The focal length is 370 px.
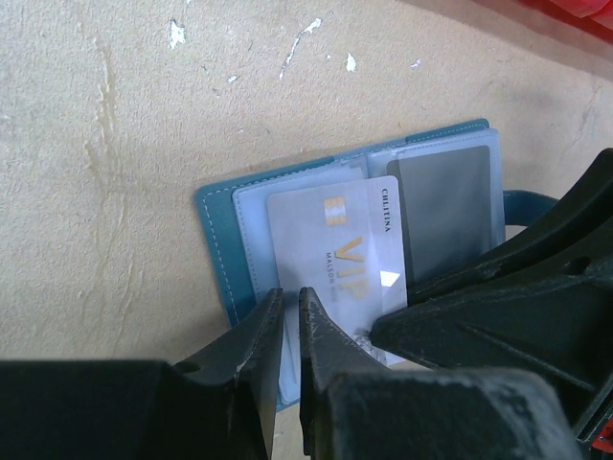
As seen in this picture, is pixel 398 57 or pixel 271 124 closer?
pixel 271 124

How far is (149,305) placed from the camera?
0.444 feet

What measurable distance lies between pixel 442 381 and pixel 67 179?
127 millimetres

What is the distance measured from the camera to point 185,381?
0.130 ft

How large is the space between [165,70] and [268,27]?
0.141 feet

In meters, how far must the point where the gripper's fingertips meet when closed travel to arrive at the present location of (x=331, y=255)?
0.02

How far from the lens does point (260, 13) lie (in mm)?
138

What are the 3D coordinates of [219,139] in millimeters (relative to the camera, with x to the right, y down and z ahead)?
(-34, -35, 138)

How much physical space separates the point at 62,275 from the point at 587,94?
311 millimetres

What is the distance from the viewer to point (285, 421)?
0.17 meters

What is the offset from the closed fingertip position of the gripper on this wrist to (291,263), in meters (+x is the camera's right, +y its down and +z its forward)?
(0.000, -0.013, 0.002)

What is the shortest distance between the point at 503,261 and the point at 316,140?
0.301ft

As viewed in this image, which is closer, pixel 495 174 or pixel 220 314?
pixel 220 314

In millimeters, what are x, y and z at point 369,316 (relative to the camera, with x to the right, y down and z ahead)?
(26, 37, 165)

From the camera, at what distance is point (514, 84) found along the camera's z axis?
8.28 inches

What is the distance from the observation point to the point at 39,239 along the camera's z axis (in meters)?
0.12

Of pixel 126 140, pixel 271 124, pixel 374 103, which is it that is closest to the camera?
pixel 126 140

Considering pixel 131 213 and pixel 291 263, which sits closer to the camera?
pixel 131 213

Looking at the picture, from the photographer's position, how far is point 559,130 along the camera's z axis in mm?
236

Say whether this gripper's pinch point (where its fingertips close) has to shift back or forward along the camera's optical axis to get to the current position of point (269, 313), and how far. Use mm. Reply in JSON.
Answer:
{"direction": "back", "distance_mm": 37}

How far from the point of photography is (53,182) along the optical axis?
4.57 inches

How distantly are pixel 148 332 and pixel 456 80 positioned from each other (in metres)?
0.18

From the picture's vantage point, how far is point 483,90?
199mm

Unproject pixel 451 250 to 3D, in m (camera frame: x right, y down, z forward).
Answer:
(0.069, 0.008, 0.183)

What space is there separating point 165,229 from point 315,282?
0.204 ft

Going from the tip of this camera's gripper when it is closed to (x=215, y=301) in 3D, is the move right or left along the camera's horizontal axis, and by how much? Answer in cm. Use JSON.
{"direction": "left", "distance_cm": 2.9}

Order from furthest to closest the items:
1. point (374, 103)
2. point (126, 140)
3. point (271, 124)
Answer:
1. point (374, 103)
2. point (271, 124)
3. point (126, 140)
